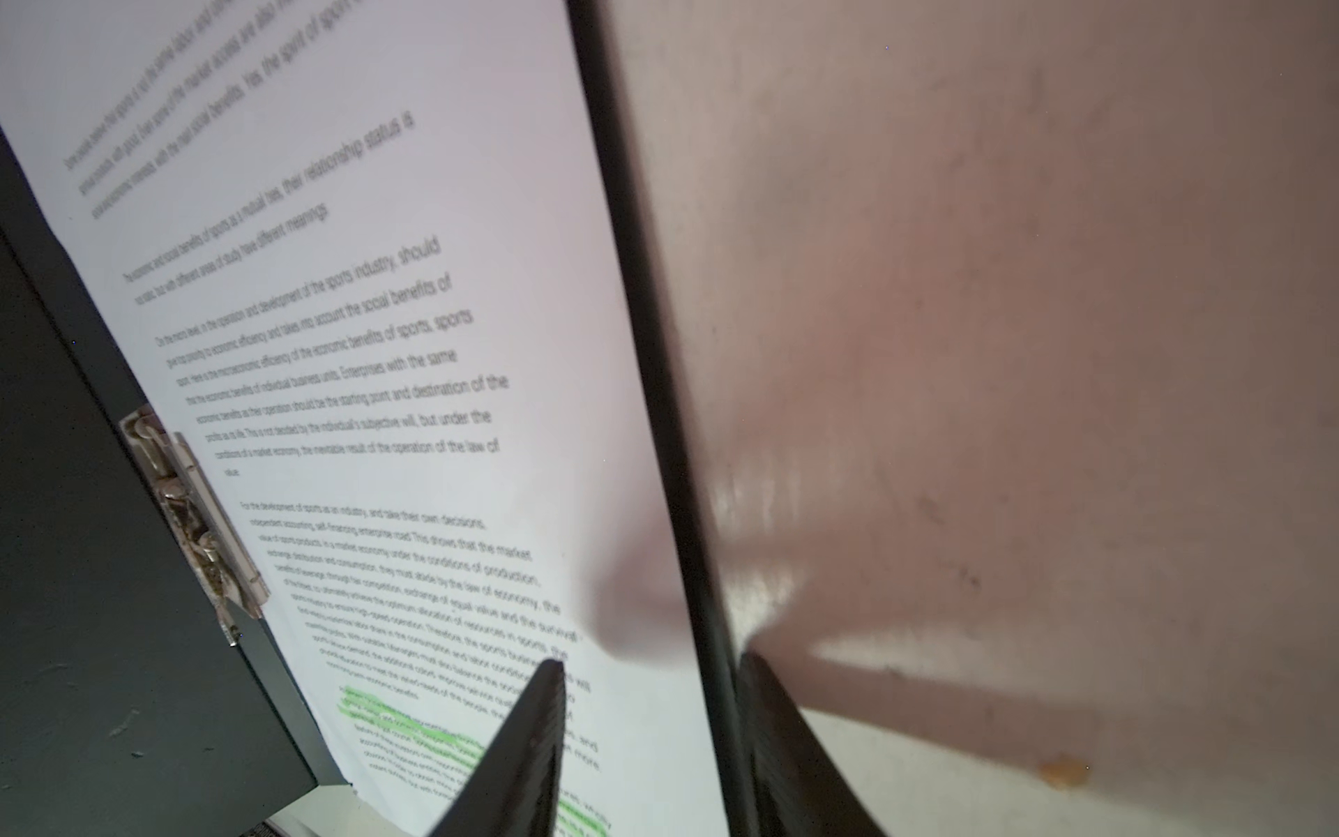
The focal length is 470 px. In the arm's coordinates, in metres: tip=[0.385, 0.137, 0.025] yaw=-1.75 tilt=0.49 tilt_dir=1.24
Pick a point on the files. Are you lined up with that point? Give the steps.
Files: at (398, 290)
Going straight down, the gripper lands at: (671, 630)
Gap right in the image ≈ -0.059 m
Gap up in the image ≈ 0.069 m
Image right, in the arm's axes = (cos(yaw), sin(yaw)) = (cos(-1.75), sin(-1.75)) = (-0.178, -0.984)
Image up, in the arm's axes = (-sin(yaw), cos(yaw)) = (0.984, -0.178)
Move = gap right × image right + gap up × image up = -0.059 × (-0.178, -0.984) + 0.069 × (0.984, -0.178) = (0.078, 0.046) m
Goal = tip + move = (0.385, 0.137) + (0.078, 0.046) = (0.463, 0.183) m
Distance to move = √(0.078² + 0.046²) = 0.091 m
Lined up (within 0.02 m)? 0.091 ≥ 0.02, so no
